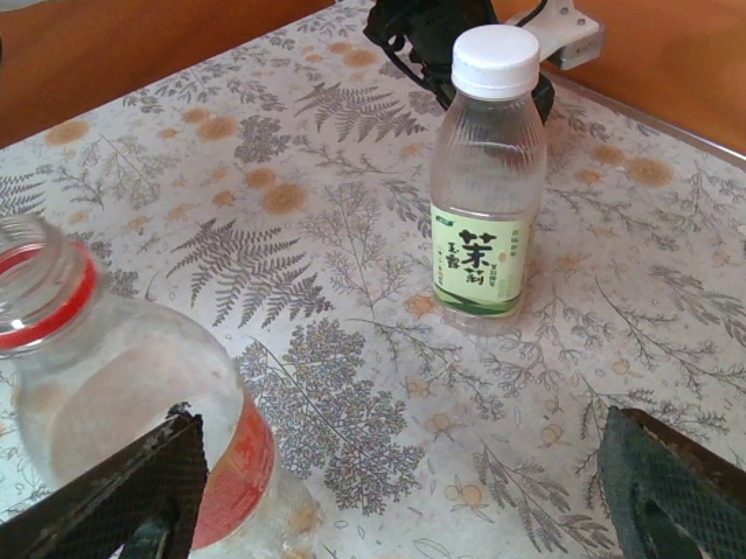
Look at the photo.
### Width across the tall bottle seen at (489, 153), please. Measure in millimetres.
58 millimetres

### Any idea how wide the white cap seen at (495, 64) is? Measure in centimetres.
3.8 centimetres

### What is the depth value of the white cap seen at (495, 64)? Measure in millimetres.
232 millimetres

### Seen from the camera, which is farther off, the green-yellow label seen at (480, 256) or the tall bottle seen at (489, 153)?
the green-yellow label

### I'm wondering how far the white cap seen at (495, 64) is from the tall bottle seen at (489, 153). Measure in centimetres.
4.5 centimetres

